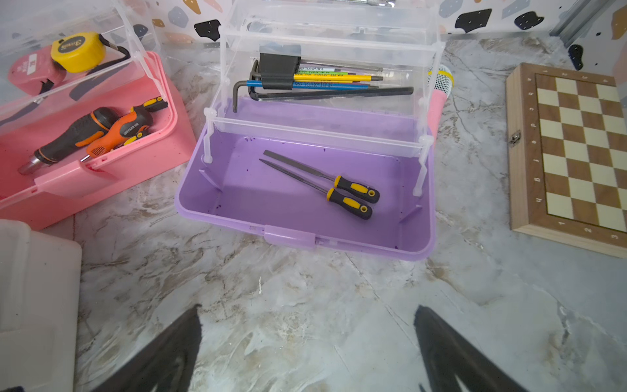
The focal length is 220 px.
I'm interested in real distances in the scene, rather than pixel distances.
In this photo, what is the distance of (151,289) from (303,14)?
361 millimetres

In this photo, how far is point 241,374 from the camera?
240 millimetres

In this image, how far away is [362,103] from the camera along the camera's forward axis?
0.27 metres

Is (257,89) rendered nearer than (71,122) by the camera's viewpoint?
Yes

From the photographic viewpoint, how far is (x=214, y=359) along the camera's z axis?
246mm

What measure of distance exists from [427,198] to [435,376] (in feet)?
0.55

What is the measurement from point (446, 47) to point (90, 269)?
64.3 centimetres

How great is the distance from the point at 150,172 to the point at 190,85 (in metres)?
0.17

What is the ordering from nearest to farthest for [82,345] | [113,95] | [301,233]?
[301,233] < [82,345] < [113,95]

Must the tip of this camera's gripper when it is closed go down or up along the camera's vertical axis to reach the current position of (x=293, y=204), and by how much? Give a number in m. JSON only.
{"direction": "up", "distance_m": 0.039}

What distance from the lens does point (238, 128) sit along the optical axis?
243mm

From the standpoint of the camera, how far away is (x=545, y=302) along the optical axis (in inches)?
9.76

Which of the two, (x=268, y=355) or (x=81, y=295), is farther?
(x=81, y=295)

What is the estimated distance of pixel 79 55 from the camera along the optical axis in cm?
28.5

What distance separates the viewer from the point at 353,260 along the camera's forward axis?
276 millimetres

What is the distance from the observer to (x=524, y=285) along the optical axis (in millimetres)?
255

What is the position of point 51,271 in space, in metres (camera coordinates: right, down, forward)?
(-0.310, 0.086, 0.263)

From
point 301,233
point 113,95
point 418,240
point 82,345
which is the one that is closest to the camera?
point 301,233

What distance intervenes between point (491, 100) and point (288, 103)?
1.073 feet

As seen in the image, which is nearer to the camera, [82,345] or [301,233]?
[301,233]

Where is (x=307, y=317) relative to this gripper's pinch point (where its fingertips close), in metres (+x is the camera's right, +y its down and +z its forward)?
(-0.002, 0.082, 0.161)

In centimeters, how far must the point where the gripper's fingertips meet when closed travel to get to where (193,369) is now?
5.1

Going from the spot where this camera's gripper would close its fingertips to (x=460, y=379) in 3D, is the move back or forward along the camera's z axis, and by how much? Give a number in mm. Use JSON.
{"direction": "back", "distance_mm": 25}

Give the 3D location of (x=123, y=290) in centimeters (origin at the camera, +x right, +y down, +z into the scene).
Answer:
(-23.5, 11.3, 27.8)

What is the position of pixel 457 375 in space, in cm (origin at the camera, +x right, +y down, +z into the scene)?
(4.8, 5.5, 7.1)

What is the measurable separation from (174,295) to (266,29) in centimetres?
31.9

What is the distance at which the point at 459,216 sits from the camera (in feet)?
0.94
